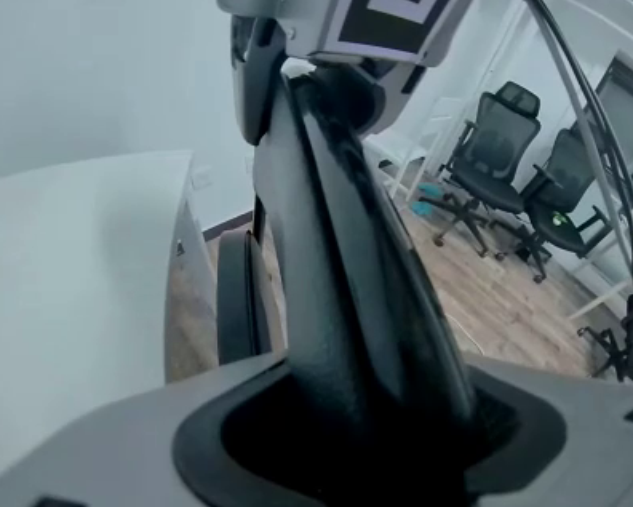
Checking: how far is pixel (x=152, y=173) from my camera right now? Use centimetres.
approx. 40.3 cm

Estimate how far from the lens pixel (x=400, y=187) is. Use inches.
approx. 69.3 in

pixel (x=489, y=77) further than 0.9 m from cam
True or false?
true

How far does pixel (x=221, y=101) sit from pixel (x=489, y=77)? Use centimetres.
approx. 194.2 cm

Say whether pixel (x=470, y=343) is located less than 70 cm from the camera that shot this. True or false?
false

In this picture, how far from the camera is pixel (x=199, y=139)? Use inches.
approx. 34.2 in

